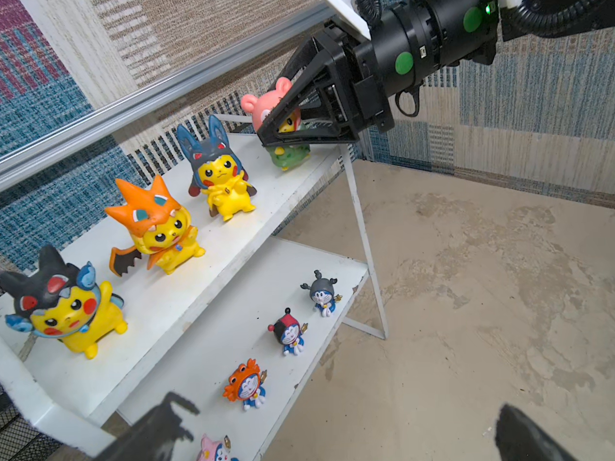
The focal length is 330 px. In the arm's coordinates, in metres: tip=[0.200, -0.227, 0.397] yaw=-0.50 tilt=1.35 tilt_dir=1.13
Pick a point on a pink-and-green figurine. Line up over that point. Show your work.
Pink-and-green figurine: pixel (261, 106)
Going straight down, the gripper lands: below the image
Error right in the image ≈ -0.055 m
Error up in the image ≈ 0.230 m
Image right, in the arm's axes = (cos(yaw), sin(yaw)) = (cos(-0.50), sin(-0.50)) = (0.878, -0.479)
Image up, in the arm's axes = (-sin(yaw), cos(yaw)) = (0.479, 0.878)
Move = error right * image right + error up * image up = -0.055 * (0.878, -0.479) + 0.230 * (0.479, 0.878) = (0.062, 0.228) m
New position = tip + move = (0.200, -0.227) + (0.062, 0.228) = (0.262, 0.001) m
Length of the move = sqrt(0.062^2 + 0.228^2) = 0.236 m
Lined up before the move (within 0.02 m)? 0.236 >= 0.02, so no
